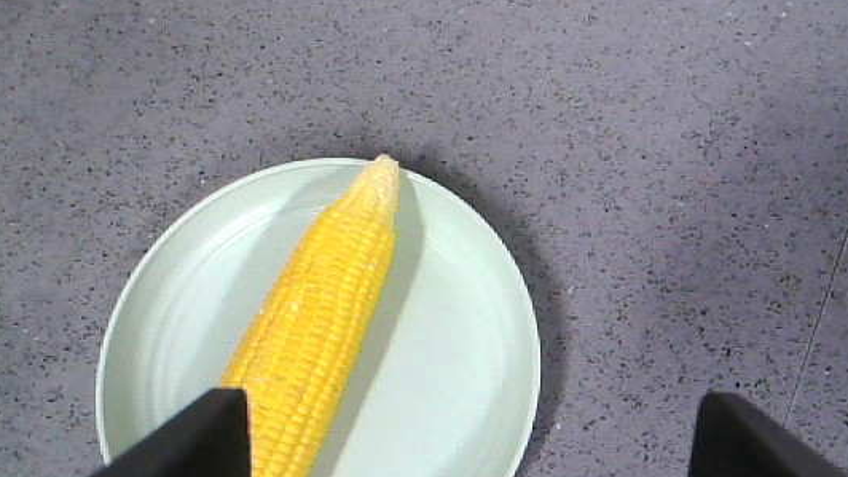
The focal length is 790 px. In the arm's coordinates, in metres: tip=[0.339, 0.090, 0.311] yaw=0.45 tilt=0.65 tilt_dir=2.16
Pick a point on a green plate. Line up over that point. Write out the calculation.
Green plate: at (429, 436)
Spot straight below the gripper: (520, 466)
Error right in the image ~ -0.040 m
Error up in the image ~ 0.012 m
Image right, in the arm's axes = (cos(yaw), sin(yaw)) = (cos(0.45), sin(0.45)) = (0.900, 0.435)
Image up, in the arm's axes = (-sin(yaw), cos(yaw)) = (-0.435, 0.900)
Move = error right * image right + error up * image up = -0.040 * (0.900, 0.435) + 0.012 * (-0.435, 0.900) = (-0.041, -0.007) m
Goal = tip + move = (0.339, 0.090) + (-0.041, -0.007) = (0.298, 0.083) m
Length of the move = sqrt((-0.041)**2 + (-0.007)**2) = 0.042 m
Lined up before moving (within 0.02 m)? 0.042 >= 0.02, so no
